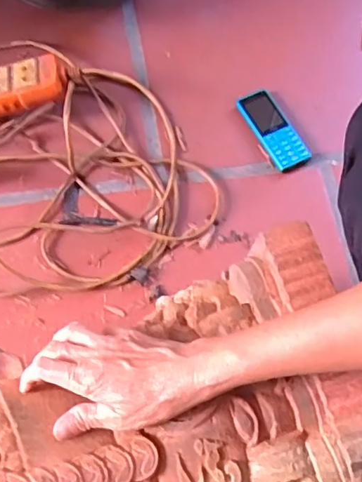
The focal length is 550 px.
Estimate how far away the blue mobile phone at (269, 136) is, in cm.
77.0
